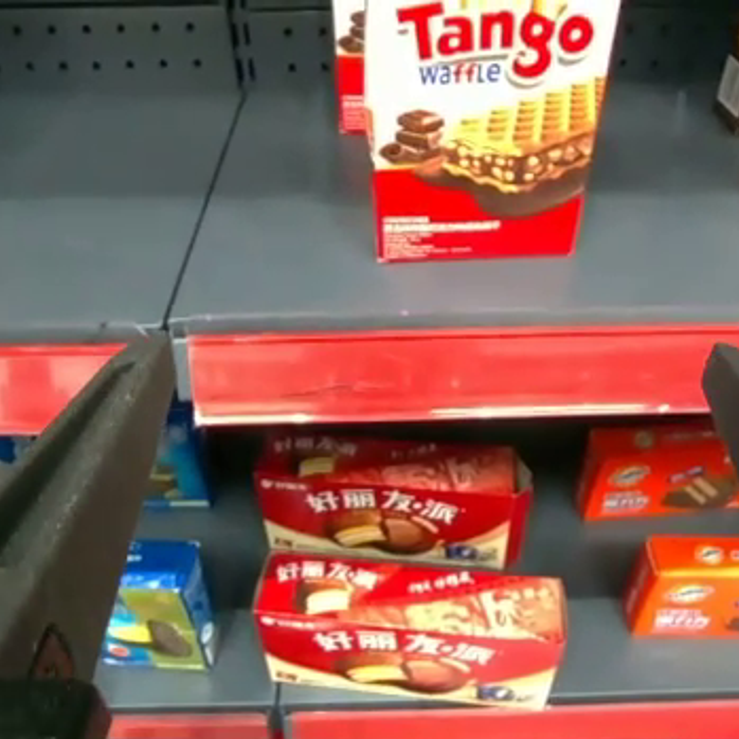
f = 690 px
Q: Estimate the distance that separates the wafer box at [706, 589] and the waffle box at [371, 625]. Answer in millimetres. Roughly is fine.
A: Going straight from the wafer box at [706, 589] to the waffle box at [371, 625] covers 278 mm.
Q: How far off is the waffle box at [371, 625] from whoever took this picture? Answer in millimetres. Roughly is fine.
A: As far as I can tell, the waffle box at [371, 625] is 504 mm from the camera.
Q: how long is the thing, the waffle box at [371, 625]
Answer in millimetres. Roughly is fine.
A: End to end, the waffle box at [371, 625] spans about 226 mm.
